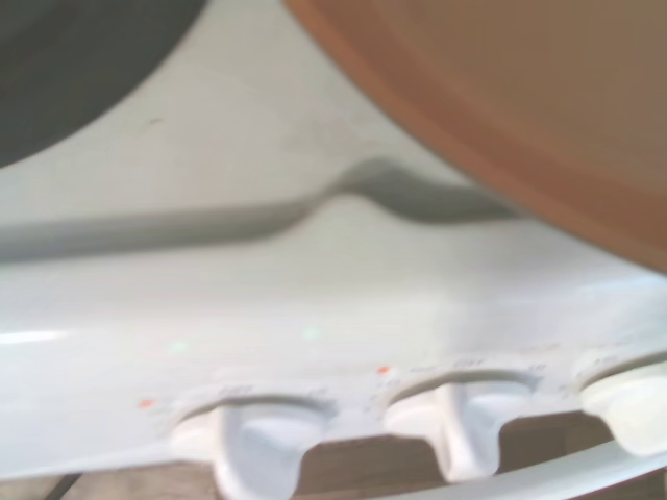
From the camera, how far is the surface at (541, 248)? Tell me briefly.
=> The depth at the surface at (541, 248) is 161 millimetres.
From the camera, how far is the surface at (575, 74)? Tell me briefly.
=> The depth at the surface at (575, 74) is 161 millimetres.
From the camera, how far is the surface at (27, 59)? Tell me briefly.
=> The depth at the surface at (27, 59) is 157 millimetres.
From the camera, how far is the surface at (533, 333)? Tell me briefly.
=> The depth at the surface at (533, 333) is 177 millimetres.
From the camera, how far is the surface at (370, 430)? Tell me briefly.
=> The depth at the surface at (370, 430) is 239 millimetres.
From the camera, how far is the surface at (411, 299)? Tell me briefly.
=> The depth at the surface at (411, 299) is 159 millimetres.
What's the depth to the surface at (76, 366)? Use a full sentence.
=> The camera sees the surface at (76, 366) at a depth of 159 millimetres.
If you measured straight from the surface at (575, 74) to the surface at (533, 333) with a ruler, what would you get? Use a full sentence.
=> The 3D distance between the surface at (575, 74) and the surface at (533, 333) comes to 71 millimetres.
